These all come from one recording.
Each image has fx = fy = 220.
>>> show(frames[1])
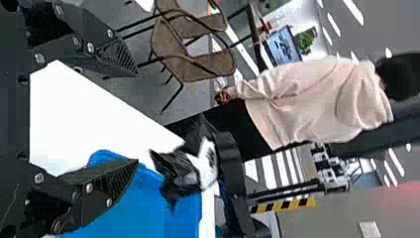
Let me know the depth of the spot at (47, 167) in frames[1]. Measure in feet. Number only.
1.2

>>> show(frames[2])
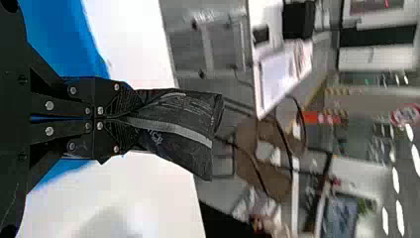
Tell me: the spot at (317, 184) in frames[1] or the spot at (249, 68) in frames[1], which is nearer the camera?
spot at (317, 184) in frames[1]

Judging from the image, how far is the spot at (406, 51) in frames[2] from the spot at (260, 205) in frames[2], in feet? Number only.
26.3

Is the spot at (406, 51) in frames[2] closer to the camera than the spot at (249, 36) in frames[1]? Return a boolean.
False

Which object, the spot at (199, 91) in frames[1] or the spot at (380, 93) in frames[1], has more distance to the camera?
spot at (199, 91) in frames[1]

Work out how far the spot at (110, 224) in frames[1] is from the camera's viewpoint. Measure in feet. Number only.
1.4

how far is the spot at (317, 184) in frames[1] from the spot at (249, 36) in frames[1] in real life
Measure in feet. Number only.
5.9

